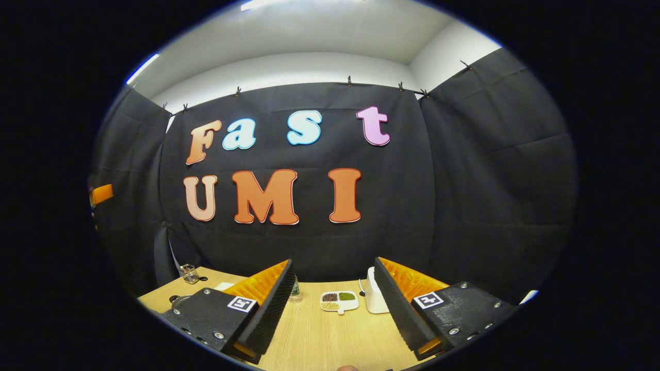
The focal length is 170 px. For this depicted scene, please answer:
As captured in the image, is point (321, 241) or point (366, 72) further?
point (366, 72)

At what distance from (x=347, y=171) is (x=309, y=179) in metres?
0.20

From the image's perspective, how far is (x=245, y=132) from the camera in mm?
841

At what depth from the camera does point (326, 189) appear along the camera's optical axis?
2.734ft

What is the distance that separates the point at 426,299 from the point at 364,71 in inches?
64.18

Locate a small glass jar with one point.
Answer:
[189, 273]

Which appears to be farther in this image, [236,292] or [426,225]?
[426,225]

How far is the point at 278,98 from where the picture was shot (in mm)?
868

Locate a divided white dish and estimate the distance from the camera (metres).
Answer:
[339,301], 0.528 metres

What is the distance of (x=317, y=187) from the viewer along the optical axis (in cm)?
82.9

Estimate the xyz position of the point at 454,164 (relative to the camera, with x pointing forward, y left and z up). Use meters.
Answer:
(0.725, -0.683, 0.156)

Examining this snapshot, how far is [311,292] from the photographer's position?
621mm

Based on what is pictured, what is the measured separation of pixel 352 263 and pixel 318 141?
77.2 cm

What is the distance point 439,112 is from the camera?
0.81 metres

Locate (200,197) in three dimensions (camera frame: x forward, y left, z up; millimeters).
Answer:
(781, 797, -60)

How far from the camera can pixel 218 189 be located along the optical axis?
0.80 m

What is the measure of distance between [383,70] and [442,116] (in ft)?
2.68

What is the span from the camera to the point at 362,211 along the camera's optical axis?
843 millimetres

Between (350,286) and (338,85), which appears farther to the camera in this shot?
(338,85)
